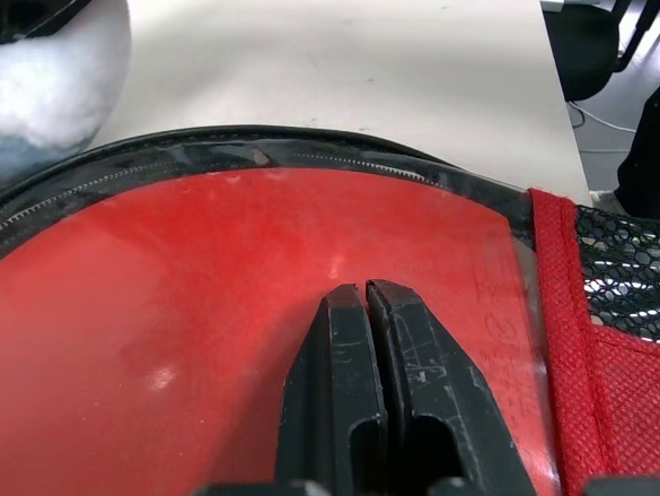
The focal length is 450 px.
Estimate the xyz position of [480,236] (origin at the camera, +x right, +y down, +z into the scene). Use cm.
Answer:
(4.1, -0.3, 12.3)

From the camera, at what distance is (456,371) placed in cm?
6.7

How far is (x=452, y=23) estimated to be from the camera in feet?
0.866

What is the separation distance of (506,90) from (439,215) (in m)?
0.123

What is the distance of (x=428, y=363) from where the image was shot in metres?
0.068

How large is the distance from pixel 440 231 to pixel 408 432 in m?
0.074

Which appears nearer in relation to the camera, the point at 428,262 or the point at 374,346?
the point at 374,346

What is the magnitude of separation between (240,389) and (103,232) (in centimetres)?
6.2

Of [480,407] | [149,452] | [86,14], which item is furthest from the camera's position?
[86,14]

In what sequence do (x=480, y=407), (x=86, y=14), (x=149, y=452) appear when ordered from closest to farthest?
1. (x=480, y=407)
2. (x=149, y=452)
3. (x=86, y=14)

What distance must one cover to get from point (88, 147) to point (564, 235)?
16.7cm

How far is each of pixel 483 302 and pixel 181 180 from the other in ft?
0.308

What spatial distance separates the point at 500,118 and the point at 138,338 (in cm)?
17.6

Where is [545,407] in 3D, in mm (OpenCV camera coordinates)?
(45, 33, 93)

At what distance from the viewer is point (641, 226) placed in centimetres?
12.7

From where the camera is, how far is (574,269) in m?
0.118

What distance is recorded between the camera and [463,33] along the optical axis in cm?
25.5

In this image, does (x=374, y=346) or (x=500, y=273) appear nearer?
(x=374, y=346)

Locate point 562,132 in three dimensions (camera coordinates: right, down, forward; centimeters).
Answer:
(10.2, -5.1, 19.7)

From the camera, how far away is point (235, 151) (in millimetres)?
142

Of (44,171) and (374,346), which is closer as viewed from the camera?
(374,346)

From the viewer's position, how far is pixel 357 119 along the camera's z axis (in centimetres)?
19.3

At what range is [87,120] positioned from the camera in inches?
5.85
